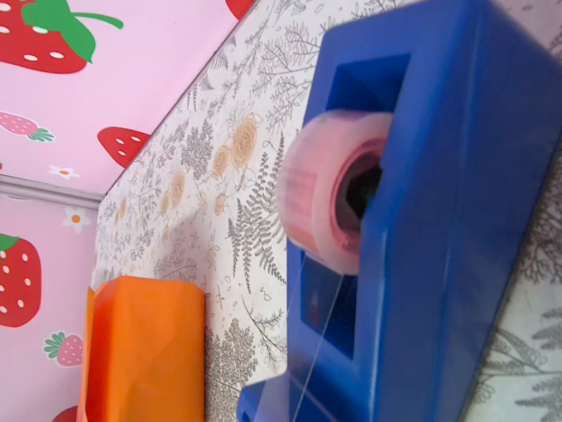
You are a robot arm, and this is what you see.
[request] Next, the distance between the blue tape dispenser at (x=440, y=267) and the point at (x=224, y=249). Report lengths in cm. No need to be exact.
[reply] 23 cm
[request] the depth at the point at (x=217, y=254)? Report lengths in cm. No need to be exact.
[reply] 33 cm
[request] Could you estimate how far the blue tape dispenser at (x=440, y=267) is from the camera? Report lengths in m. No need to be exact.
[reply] 0.11 m
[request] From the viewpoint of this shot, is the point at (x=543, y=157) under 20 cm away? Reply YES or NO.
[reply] YES
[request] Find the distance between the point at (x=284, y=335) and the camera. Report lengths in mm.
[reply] 237 mm
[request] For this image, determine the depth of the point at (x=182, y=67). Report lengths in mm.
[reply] 491 mm
